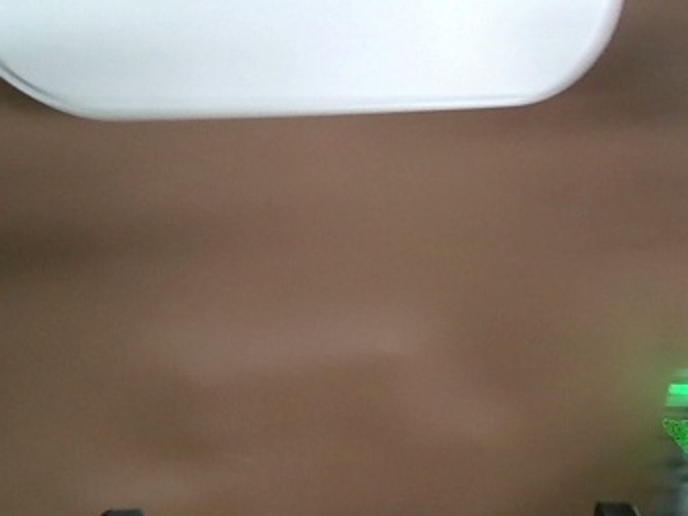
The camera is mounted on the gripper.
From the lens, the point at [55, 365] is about 60.4 centimeters away.
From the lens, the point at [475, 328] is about 68.0 centimeters away.
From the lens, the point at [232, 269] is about 60.0 centimeters away.
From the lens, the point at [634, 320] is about 72.3 centimeters away.
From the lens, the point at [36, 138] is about 52.4 centimeters away.
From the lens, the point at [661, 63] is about 59.9 centimeters away.
